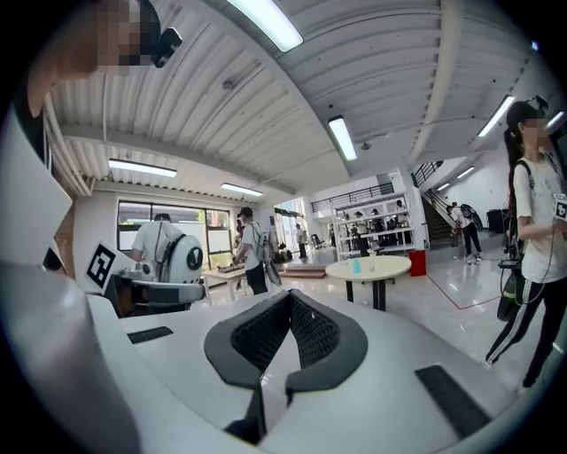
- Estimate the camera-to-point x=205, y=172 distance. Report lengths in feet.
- 8.8 ft
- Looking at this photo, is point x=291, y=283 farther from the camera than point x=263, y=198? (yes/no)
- No
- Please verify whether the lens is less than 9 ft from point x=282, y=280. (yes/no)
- No
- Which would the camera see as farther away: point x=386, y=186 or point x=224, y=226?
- Point x=386, y=186
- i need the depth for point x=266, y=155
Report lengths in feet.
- 8.2 ft
